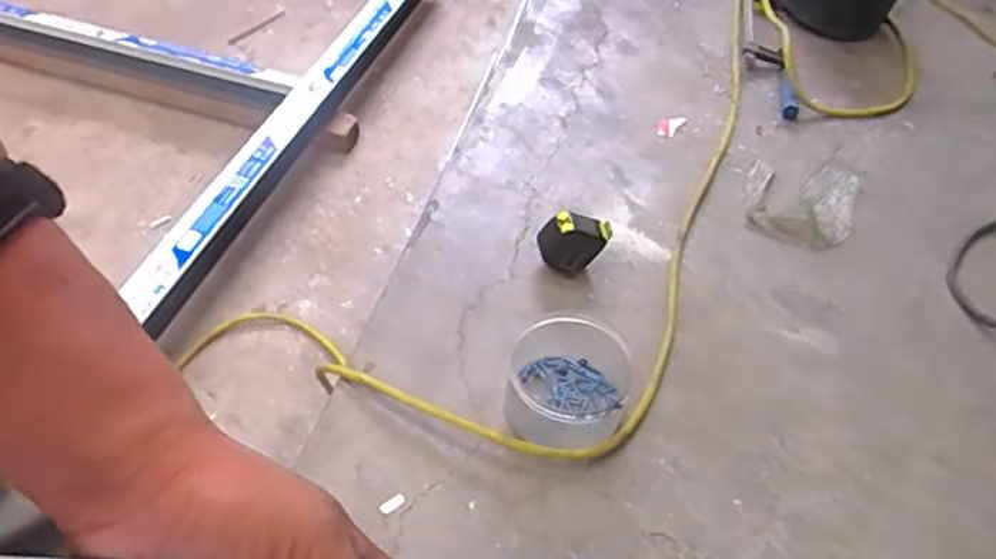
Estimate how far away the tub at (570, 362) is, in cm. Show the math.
Opposite edges: (509, 368), (631, 368)
True size ≈ 11.0 cm
Size in the image = 631 − 509 = 122 px
Focal length ≈ 810 px
Distance = focal length × true size ÷ size in the image = 810 × 11.0 ÷ 122 = 73.0 cm
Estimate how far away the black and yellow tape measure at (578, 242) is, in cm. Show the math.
Opposite edges: (536, 236), (612, 236)
True size ≈ 7.8 cm
Size in the image = 612 − 536 = 76 px
Distance = focal length × true size ÷ size in the image = 810 × 7.8 ÷ 76 = 83.1 cm
